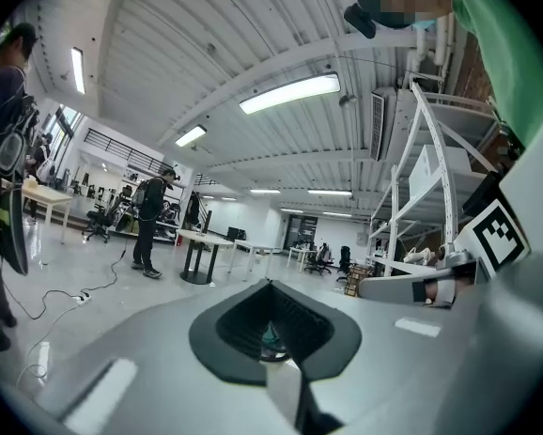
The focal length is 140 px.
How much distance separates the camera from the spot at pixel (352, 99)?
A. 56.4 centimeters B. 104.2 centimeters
B
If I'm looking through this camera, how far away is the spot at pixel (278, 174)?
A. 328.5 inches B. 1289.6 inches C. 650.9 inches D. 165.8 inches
D
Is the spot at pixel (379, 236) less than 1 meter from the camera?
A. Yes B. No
B
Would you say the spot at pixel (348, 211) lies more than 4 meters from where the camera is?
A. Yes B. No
A
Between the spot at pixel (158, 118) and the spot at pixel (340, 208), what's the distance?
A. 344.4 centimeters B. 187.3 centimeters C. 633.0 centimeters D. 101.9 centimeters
C
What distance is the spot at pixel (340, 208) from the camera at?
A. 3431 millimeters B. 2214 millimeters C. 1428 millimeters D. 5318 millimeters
D
